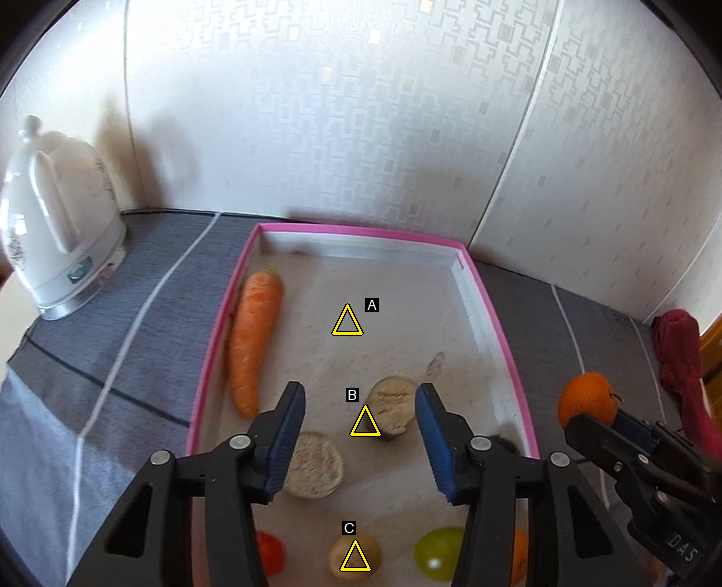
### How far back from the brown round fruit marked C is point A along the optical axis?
Approximately 11.8 centimeters

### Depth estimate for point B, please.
Approximately 14.4 centimeters

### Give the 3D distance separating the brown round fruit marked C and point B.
Approximately 7.6 centimeters

